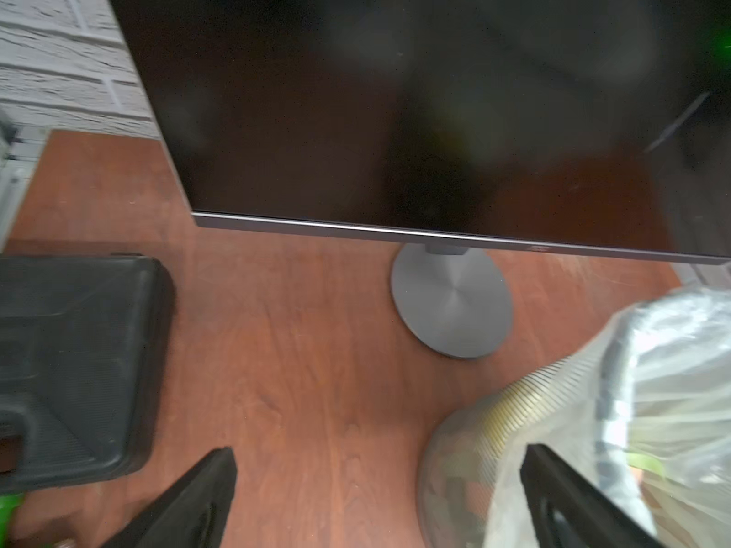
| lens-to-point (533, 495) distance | 8.6cm |
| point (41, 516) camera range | 26.3cm |
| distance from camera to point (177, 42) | 13.6cm |
